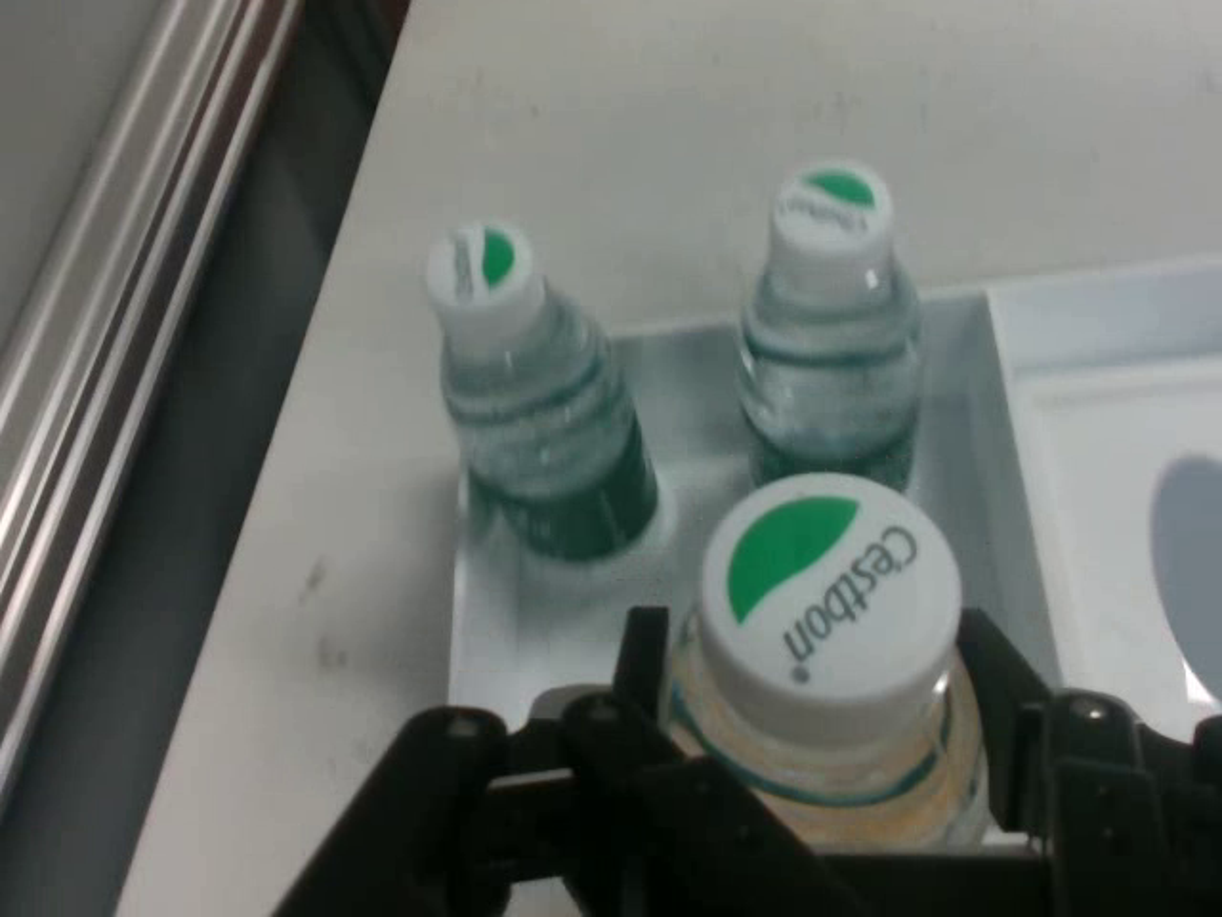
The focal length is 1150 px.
### To shift a digital zoom from framing the white cap @ column 829, row 583 to framing the bottle @ column 541, row 409, which horizontal direction must the view pan in the image, left or right?
Left.

### With two side-by-side cameras at this spot, which would have the bigger pixel offset between views: the white cap @ column 829, row 583 or the bottle @ column 541, row 409?
The white cap.

### Moving rightward in the image from the white cap @ column 829, row 583, is the gripper heading toward or away from the bottle @ column 541, row 409?
Away from.

